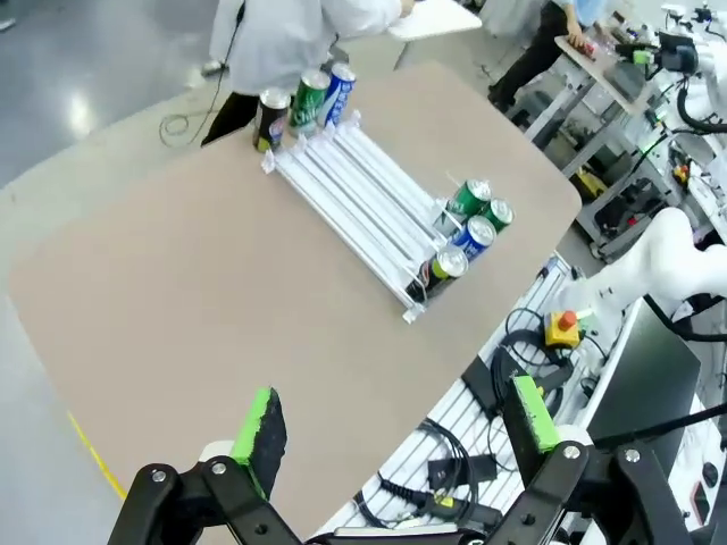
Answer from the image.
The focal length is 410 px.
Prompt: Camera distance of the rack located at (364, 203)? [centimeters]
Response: Around 73 centimetres

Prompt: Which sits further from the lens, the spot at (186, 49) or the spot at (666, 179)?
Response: The spot at (186, 49)

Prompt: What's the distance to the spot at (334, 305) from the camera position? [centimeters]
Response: Around 64 centimetres

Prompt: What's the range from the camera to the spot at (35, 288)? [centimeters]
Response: Around 47 centimetres

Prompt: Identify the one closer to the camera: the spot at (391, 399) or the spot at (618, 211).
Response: The spot at (391, 399)

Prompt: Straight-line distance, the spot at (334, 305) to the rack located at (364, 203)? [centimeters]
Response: Around 21 centimetres

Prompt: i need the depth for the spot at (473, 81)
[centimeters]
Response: Around 276 centimetres

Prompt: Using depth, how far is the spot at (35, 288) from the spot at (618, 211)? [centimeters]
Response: Around 289 centimetres

